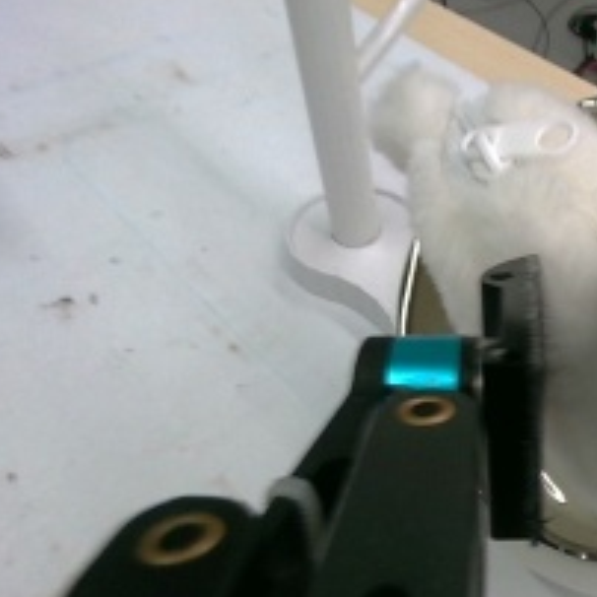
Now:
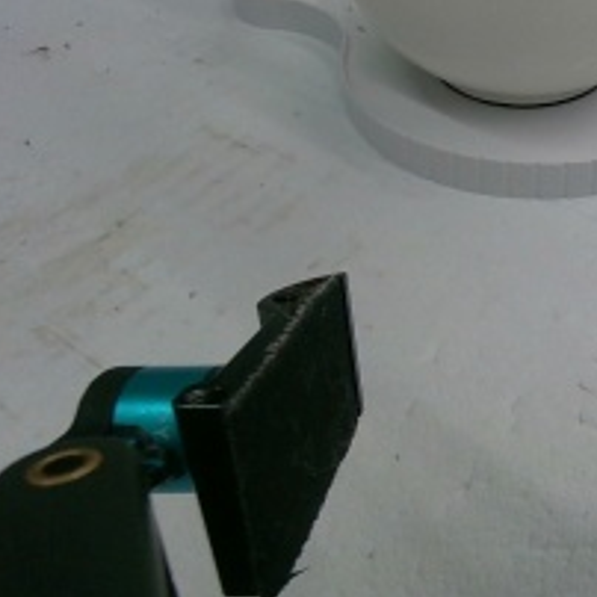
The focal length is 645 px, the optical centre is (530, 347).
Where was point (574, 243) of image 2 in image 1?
out of view
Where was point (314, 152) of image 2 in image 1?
hidden
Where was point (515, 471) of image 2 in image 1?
out of view
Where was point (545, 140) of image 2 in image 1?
out of view
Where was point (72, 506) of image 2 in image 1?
on the gripper
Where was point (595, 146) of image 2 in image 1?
out of view
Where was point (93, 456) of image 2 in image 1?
on the gripper
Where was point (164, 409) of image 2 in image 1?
on the gripper
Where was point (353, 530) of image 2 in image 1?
out of view
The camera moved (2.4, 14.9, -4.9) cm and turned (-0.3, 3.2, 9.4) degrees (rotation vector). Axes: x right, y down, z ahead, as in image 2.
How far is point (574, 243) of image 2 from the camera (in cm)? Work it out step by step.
Same point in image 1: out of view, so can't triangulate
Estimated depth ≈ 21.7 cm
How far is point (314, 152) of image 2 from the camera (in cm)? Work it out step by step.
Same point in image 1: hidden, so can't triangulate
Estimated depth ≈ 24.6 cm
